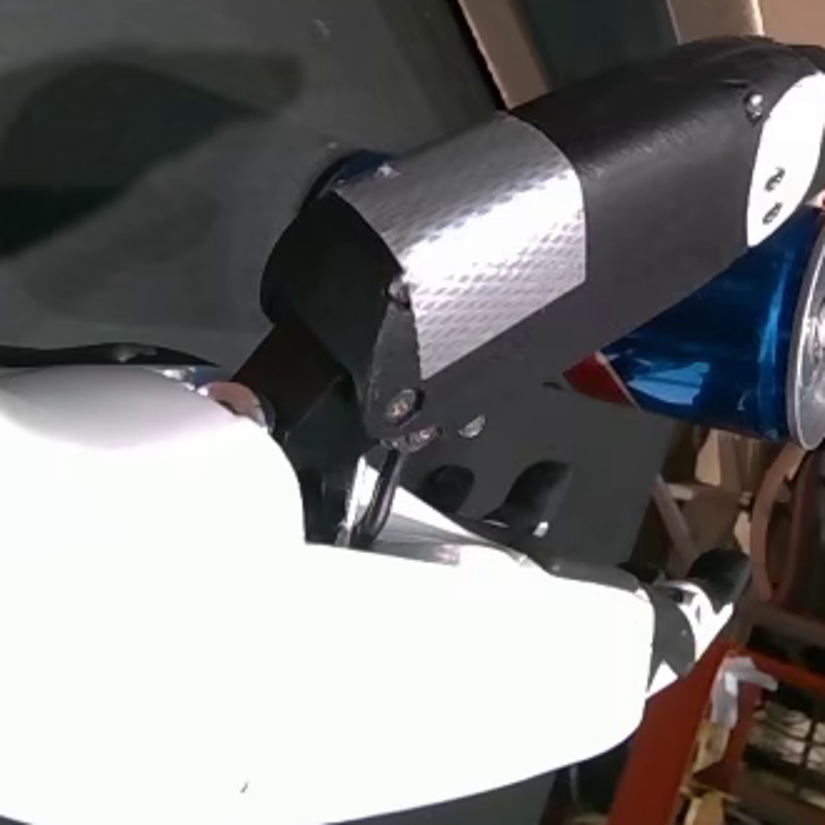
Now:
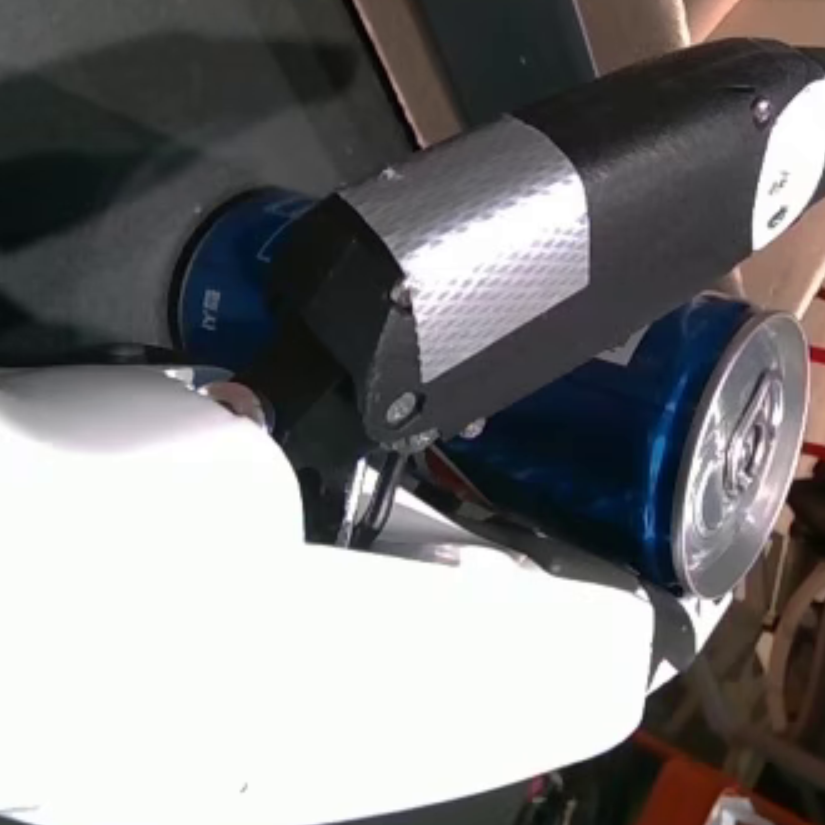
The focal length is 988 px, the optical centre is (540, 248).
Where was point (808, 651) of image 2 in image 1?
[785, 524]
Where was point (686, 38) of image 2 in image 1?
out of view
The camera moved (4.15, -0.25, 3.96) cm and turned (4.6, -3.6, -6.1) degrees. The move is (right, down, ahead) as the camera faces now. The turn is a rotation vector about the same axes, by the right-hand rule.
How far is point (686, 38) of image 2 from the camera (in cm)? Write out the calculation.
Match in image 1: out of view, so can't triangulate
Depth ≈ 19.9 cm
